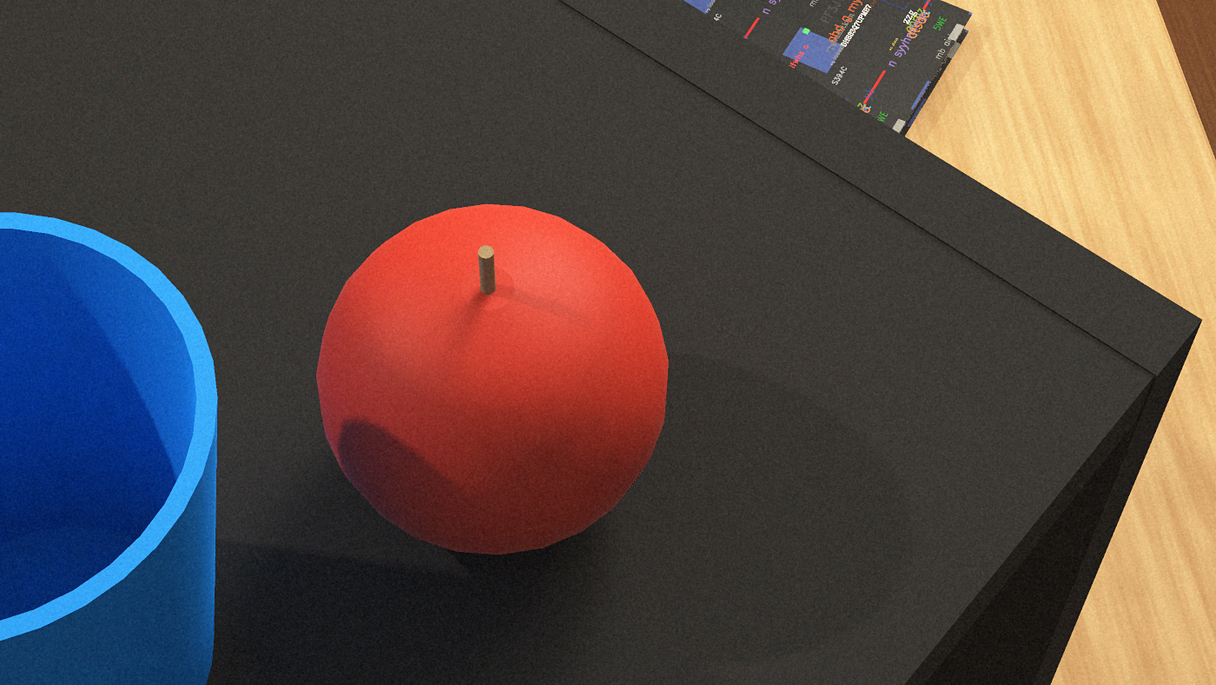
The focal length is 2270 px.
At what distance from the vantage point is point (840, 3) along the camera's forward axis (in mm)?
871

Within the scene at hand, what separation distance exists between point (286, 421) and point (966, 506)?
0.410 ft

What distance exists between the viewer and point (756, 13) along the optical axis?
86.8cm

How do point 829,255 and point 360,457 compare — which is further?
point 829,255

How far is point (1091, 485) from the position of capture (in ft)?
1.524

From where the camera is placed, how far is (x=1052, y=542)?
0.490 metres

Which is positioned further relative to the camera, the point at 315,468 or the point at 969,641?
the point at 969,641

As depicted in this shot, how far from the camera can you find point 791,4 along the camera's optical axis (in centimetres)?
87.0

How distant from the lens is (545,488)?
368mm

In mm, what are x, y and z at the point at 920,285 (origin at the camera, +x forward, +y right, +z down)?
(435, 60, -11)

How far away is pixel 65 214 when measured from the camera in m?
0.443

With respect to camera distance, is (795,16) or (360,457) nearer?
(360,457)

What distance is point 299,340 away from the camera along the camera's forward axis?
427mm

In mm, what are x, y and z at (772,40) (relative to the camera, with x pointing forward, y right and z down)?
(861, 62, -114)

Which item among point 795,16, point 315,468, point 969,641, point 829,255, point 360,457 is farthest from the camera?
point 795,16

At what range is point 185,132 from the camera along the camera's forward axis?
1.489 ft

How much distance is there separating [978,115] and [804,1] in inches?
3.15

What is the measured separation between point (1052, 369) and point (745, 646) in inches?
3.25

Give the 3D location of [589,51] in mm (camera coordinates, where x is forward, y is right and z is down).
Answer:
(466, -4, -60)

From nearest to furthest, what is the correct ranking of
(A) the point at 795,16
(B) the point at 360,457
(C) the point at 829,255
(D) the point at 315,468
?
(B) the point at 360,457, (D) the point at 315,468, (C) the point at 829,255, (A) the point at 795,16

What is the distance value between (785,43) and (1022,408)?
45.7cm

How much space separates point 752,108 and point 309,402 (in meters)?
0.109

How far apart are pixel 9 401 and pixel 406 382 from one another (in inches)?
2.65
